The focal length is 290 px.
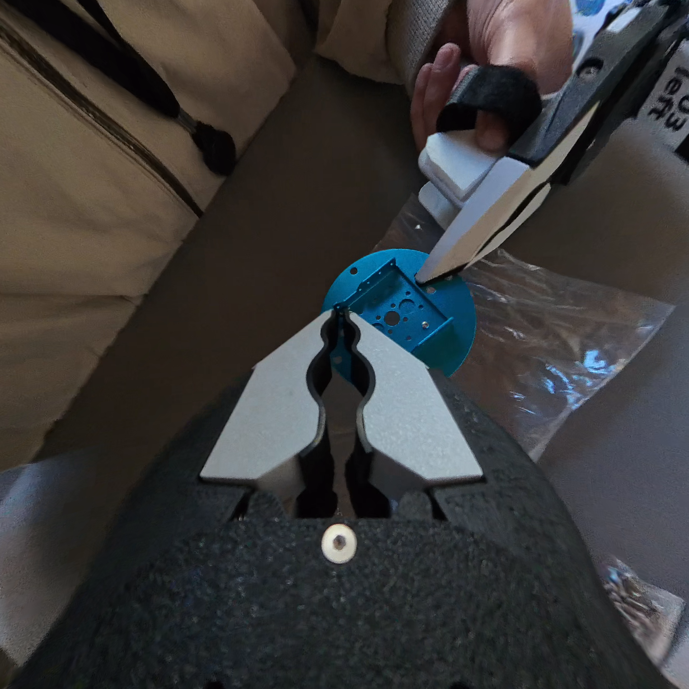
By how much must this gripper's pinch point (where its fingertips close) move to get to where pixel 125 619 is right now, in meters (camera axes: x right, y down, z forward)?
(-0.031, 0.055, -0.111)

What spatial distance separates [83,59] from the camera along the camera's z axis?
6.06 inches

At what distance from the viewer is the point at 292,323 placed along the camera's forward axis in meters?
0.23

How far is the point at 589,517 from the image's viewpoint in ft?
0.59

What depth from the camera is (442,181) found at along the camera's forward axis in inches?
5.80

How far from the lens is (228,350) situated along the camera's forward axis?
9.55 inches

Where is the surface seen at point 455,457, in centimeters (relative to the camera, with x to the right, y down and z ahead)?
(2.6, 2.7, 6.8)

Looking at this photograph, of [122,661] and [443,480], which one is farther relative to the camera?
[443,480]

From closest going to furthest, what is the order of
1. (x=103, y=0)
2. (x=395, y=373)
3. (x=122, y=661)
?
(x=122, y=661)
(x=395, y=373)
(x=103, y=0)

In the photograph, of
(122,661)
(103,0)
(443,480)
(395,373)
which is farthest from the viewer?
(103,0)

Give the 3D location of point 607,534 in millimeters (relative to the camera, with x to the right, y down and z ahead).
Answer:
(161, 117, 178)

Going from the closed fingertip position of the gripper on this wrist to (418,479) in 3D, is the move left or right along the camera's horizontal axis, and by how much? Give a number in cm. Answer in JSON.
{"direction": "right", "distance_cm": 1.7}

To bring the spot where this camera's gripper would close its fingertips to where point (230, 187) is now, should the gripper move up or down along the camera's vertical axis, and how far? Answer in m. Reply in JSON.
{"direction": "up", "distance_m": 0.126}

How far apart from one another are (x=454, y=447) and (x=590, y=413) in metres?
0.18

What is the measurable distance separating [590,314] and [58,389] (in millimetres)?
417

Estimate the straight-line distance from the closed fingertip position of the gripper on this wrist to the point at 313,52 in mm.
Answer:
264

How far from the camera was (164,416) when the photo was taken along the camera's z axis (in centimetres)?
24.8

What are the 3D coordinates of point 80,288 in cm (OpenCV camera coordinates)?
(-18.8, -4.0, 20.6)

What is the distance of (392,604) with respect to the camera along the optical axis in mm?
43

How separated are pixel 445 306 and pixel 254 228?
0.606ft

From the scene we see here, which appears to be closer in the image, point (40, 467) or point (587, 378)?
point (587, 378)

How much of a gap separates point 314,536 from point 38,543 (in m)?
0.37

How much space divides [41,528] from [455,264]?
1.325 feet

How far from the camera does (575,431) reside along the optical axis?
0.19m

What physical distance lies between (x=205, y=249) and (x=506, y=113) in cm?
23.6

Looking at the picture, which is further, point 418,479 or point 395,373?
point 395,373

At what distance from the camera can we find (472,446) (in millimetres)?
71
